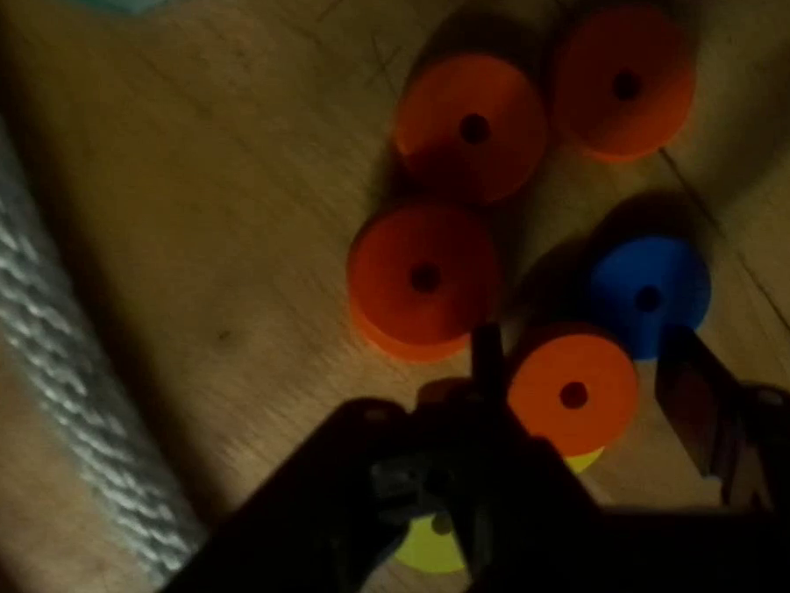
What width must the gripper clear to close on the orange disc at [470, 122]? 3.5 cm
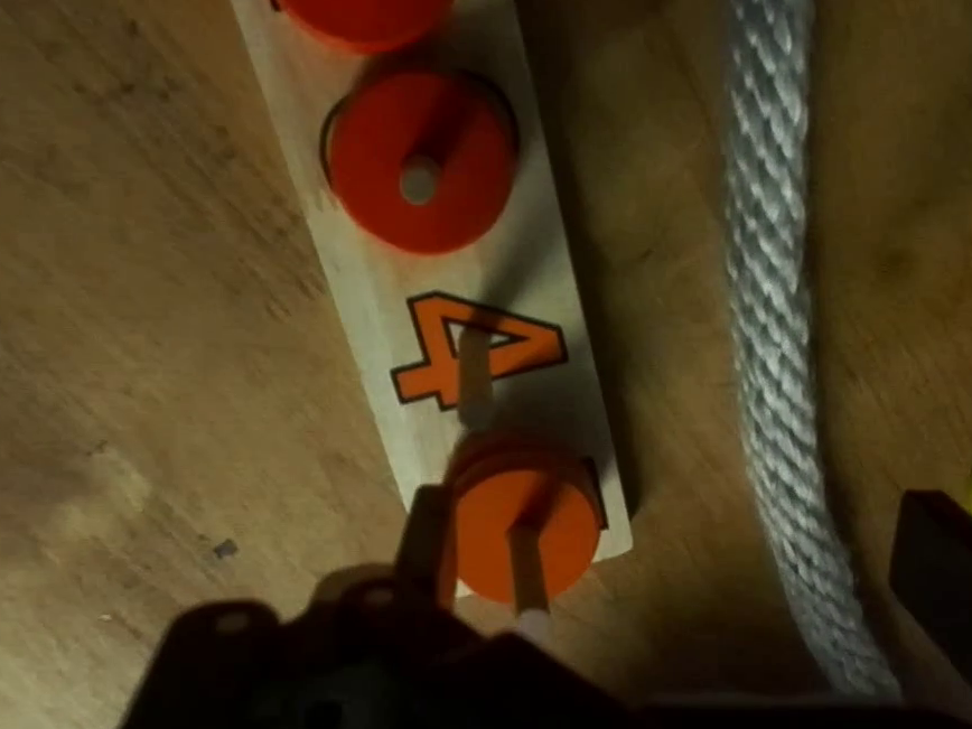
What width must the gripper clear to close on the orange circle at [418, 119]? 3.6 cm
